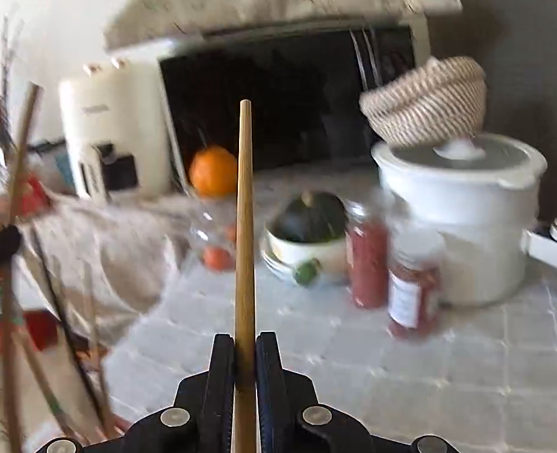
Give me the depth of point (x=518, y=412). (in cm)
Approximately 27.2 cm

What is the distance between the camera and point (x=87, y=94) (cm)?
Approximately 62.5 cm

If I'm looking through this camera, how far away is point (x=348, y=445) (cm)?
Approximately 6.6 cm

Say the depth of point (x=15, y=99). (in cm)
Approximately 84.5 cm

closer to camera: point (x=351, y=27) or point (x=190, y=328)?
Point (x=190, y=328)

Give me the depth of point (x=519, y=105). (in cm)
Approximately 54.9 cm

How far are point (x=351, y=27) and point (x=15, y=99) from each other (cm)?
Approximately 93.4 cm

